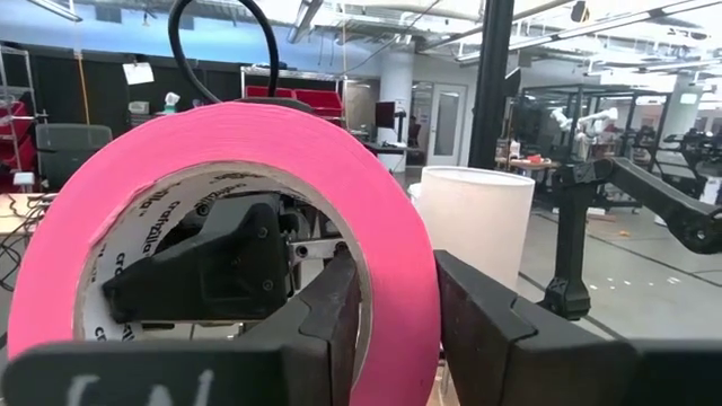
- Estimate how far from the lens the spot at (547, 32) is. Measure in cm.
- Around 524.2 centimetres.
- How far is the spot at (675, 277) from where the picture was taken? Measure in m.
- Around 3.446 metres.
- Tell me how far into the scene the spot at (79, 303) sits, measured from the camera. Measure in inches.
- Around 3.8 inches.
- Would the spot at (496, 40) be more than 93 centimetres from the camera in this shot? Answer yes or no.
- No.
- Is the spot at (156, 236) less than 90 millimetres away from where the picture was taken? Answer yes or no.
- No.
